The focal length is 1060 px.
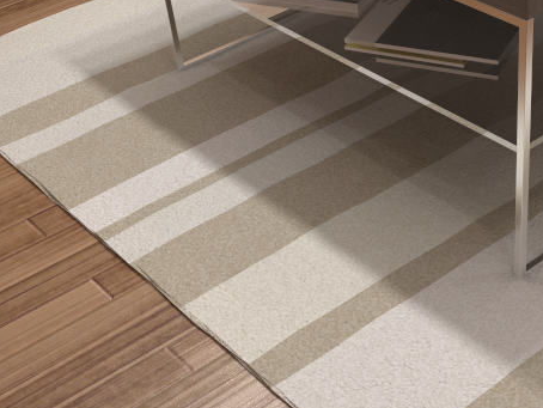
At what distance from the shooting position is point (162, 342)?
5.98ft

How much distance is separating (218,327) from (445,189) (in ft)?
1.80

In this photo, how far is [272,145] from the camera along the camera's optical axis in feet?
7.43

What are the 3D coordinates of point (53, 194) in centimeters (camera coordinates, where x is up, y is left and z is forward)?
(2, 44, 221)

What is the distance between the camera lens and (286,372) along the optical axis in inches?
67.4

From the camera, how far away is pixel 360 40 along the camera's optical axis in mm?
2016

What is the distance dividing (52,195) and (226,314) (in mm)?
563

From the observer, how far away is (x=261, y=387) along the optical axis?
5.59 feet

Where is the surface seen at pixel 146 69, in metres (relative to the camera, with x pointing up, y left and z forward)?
(0.32, 0.29, 2.60)

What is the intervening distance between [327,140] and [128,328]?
64 centimetres

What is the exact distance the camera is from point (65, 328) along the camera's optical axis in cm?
189

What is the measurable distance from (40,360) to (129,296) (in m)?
0.20

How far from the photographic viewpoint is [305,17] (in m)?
2.14

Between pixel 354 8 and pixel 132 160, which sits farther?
pixel 132 160

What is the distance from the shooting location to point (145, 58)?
2652 mm

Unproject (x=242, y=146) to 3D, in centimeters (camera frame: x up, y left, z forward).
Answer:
(12, 6, 228)

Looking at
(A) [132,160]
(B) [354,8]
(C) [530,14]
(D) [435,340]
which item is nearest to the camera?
(C) [530,14]

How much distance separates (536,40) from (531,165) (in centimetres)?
27

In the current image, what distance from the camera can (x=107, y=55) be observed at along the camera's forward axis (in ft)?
8.80

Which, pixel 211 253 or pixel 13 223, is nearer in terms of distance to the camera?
pixel 211 253

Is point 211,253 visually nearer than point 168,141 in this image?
Yes

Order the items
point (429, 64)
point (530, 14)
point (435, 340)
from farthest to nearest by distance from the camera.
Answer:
point (429, 64) > point (435, 340) > point (530, 14)

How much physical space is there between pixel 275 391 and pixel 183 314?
0.27 m
